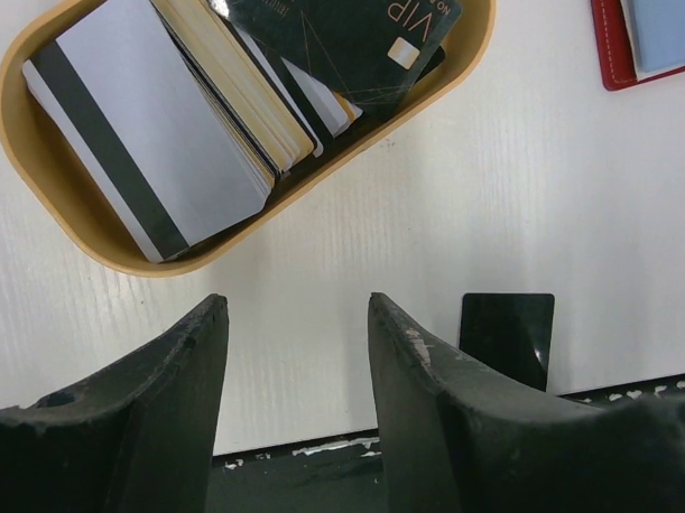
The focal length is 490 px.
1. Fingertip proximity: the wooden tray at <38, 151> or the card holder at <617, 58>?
the wooden tray
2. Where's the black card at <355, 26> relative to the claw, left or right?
right
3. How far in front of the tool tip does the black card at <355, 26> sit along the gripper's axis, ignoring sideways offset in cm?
11 centimetres
